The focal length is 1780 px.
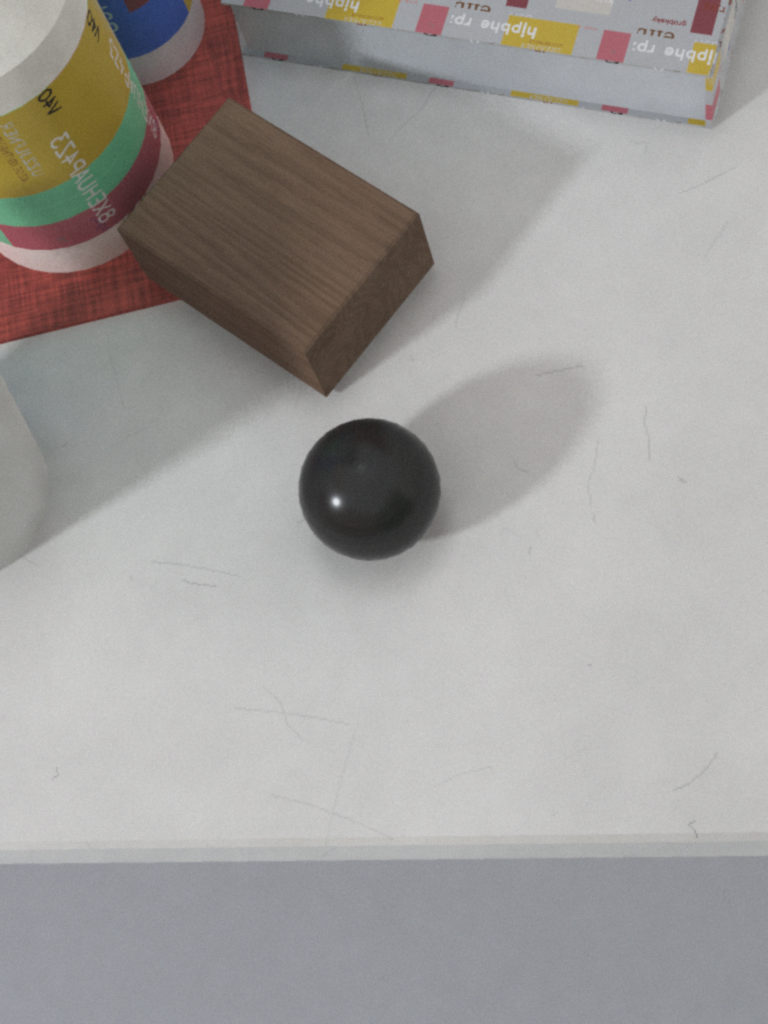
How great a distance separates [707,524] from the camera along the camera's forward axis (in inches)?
19.61

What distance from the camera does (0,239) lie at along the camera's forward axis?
1.797 ft

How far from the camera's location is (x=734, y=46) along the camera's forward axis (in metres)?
0.549

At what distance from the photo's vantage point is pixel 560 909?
114.6 centimetres

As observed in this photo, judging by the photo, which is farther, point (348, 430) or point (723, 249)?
point (723, 249)

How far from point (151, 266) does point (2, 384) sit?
0.235 feet

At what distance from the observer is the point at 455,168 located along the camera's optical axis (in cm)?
55.1

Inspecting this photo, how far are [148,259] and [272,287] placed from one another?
0.151ft

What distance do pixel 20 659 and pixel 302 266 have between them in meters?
0.140

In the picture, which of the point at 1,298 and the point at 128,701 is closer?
the point at 128,701

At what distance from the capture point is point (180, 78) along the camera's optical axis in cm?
57.8

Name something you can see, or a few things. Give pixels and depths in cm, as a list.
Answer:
- ball [369,489]: 47.8 cm

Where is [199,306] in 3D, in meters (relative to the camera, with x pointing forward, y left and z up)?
(0.539, 0.056, 0.062)

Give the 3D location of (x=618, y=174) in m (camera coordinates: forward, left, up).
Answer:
(0.541, -0.071, 0.102)

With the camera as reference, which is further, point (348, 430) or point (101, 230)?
point (101, 230)

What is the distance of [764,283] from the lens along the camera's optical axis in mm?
520

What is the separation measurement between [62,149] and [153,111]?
5.6cm

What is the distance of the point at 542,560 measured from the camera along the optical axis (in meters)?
0.503
